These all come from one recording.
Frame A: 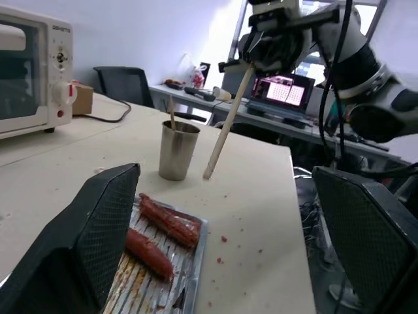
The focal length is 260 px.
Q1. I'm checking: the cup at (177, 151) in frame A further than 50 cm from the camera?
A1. no

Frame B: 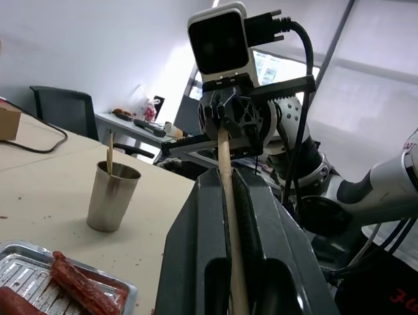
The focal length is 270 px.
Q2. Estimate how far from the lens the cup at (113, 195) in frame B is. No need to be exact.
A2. It's 36 cm away.

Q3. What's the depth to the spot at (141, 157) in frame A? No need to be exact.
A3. Approximately 49 cm.

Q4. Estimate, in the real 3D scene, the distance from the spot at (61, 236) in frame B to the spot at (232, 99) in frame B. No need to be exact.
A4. About 29 cm apart.

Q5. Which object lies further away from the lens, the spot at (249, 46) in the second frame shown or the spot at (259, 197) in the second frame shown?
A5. The spot at (249, 46) in the second frame shown sits farther back.

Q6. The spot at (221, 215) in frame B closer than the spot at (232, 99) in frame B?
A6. yes

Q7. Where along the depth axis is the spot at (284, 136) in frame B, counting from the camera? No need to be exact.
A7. Depth: 29 cm.

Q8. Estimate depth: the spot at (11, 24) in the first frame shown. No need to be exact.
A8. Approximately 35 cm.

